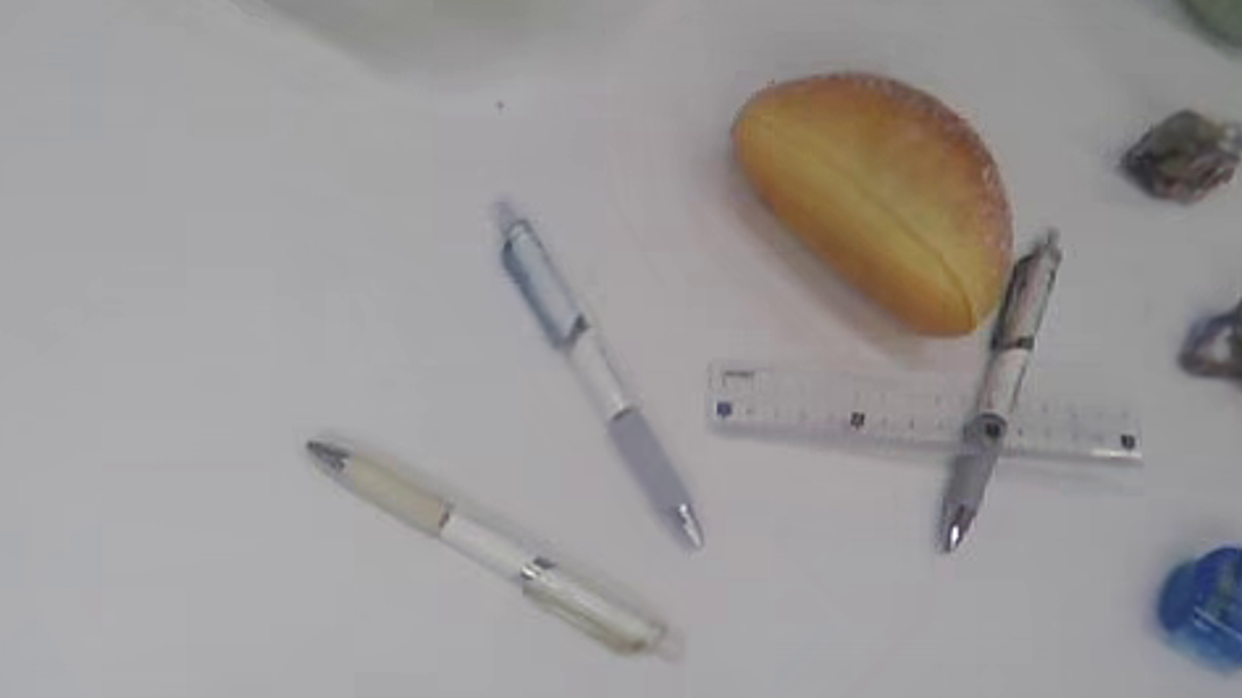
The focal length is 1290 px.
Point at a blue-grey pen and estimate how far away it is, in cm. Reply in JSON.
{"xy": [557, 310], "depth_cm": 47.6}
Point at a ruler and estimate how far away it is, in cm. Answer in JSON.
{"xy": [791, 402], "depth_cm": 48.5}
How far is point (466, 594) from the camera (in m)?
0.445
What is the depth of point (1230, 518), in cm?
49.9
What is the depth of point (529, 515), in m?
0.458
